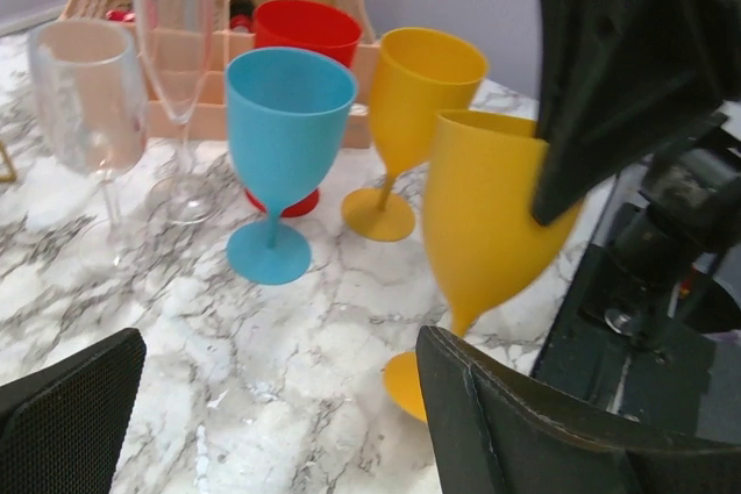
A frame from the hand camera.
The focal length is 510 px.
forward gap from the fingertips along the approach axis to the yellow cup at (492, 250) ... 0.084 metres.
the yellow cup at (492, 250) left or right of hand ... Right.
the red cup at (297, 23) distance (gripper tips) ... 0.341 metres.
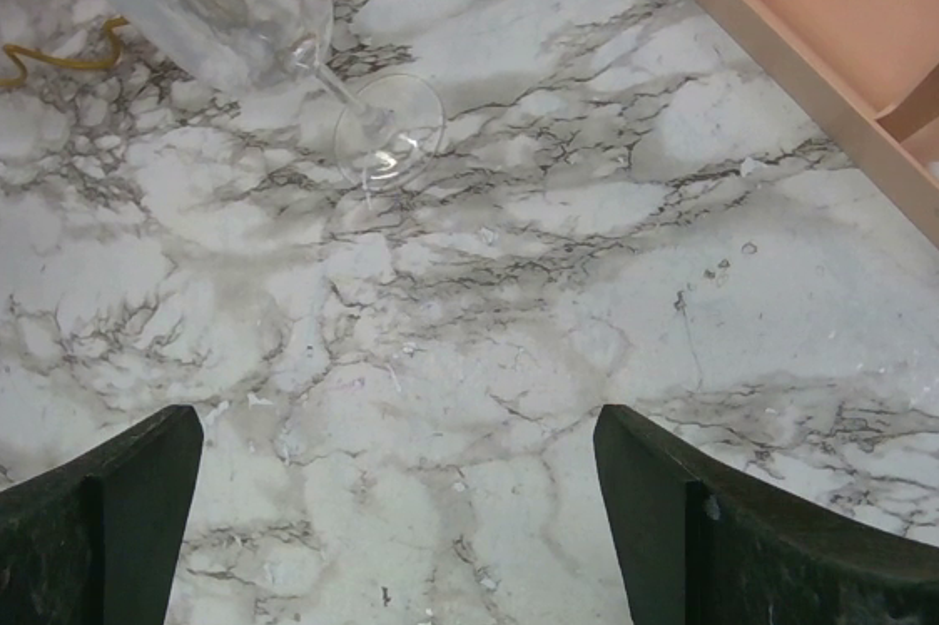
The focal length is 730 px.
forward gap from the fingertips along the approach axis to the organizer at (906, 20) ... 0.185 metres.
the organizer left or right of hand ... Right.
